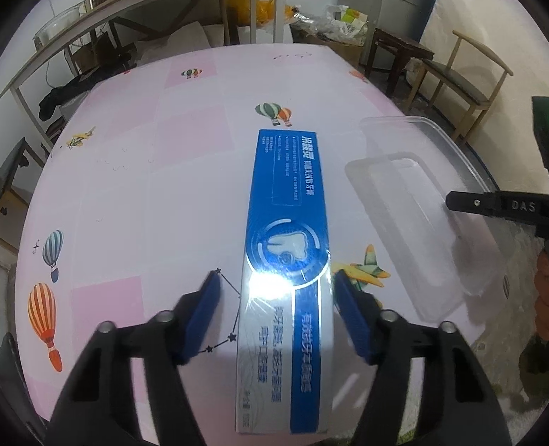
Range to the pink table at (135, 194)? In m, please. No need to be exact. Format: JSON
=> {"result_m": 0.17}
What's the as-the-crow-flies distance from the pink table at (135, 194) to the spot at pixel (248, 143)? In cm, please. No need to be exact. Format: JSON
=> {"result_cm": 12}
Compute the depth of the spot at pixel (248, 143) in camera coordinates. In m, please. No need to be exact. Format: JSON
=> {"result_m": 0.20}
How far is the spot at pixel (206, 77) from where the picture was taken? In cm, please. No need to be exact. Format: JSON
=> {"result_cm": 28}
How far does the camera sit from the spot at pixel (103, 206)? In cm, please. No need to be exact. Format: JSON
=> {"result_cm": 17}
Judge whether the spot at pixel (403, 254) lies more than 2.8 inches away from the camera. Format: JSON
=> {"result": true}
